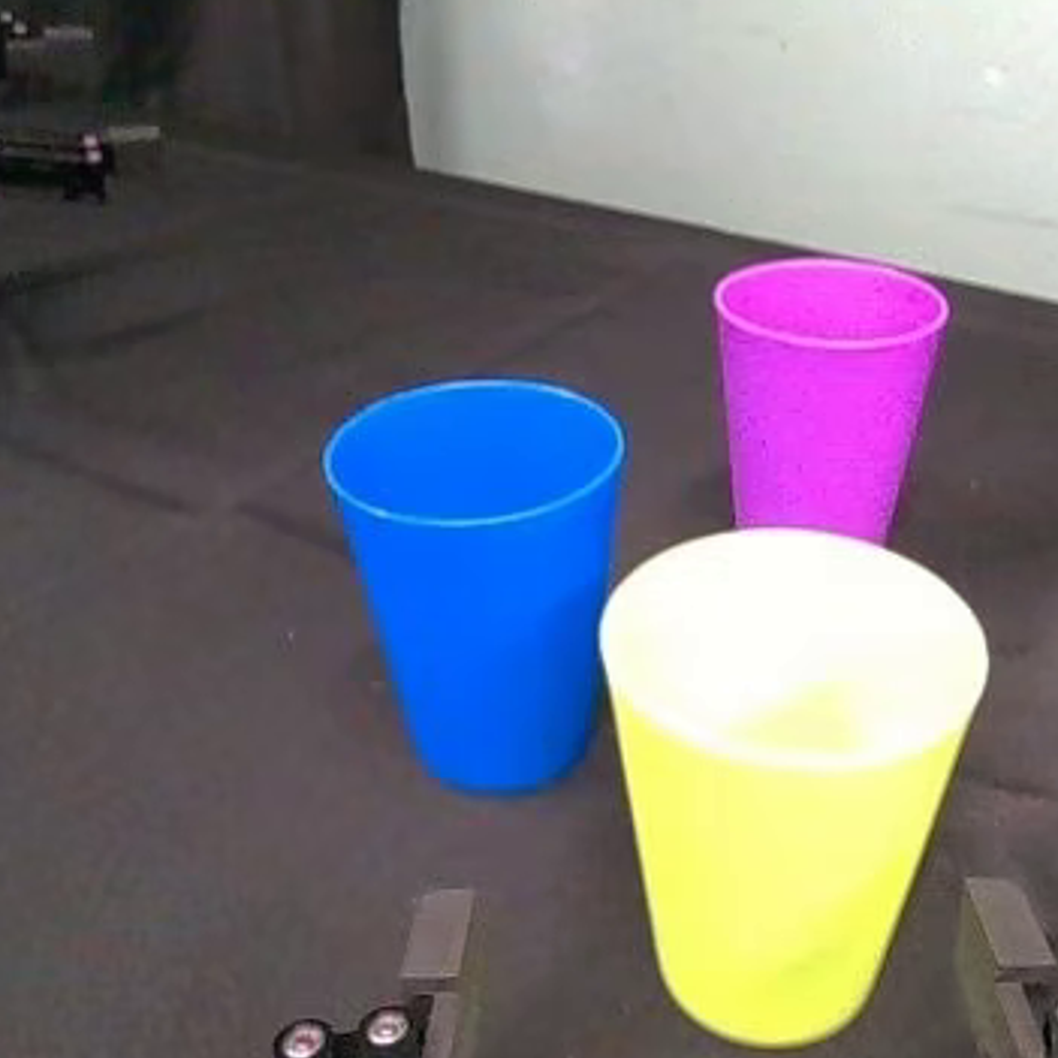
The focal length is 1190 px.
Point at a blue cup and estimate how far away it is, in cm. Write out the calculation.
Location: (474, 489)
Edge pixels: (473, 381), (473, 791)
Apparent span = 791 - 381 = 410 px
Real span ≈ 9.6 cm
Distance = focal length × real span / apparent span = 1190 × 9.6 / 410 = 27.9 cm
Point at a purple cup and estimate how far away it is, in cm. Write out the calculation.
Location: (845, 429)
Edge pixels: (726, 385), (920, 407)
Apparent span = √((920 - 726)² + (407 - 385)²) = 195 px
Real span ≈ 5.3 cm
Distance = focal length × real span / apparent span = 1190 × 5.3 / 195 = 32.3 cm
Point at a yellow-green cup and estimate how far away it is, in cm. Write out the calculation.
Location: (797, 673)
Edge pixels: (771, 527), (859, 1007)
Apparent span = √((859 - 771)² + (1007 - 527)²) = 488 px
Real span ≈ 9.2 cm
Distance = focal length × real span / apparent span = 1190 × 9.2 / 488 = 22.4 cm
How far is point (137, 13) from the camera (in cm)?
89.3
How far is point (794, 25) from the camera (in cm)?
83.1
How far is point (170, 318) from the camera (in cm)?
52.9
